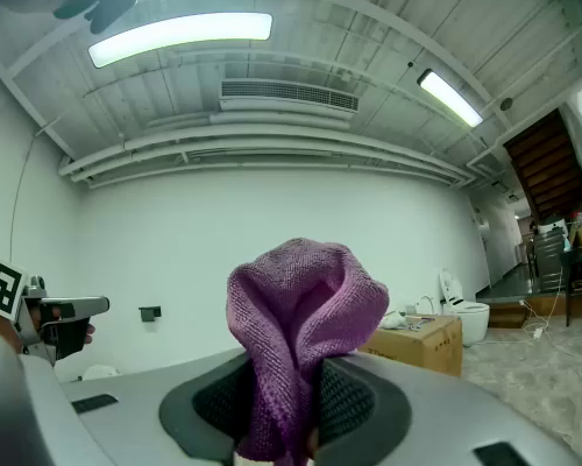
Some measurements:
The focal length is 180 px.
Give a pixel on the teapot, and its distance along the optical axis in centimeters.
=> I can't find the teapot in this picture.
is there an air vent here
=> yes
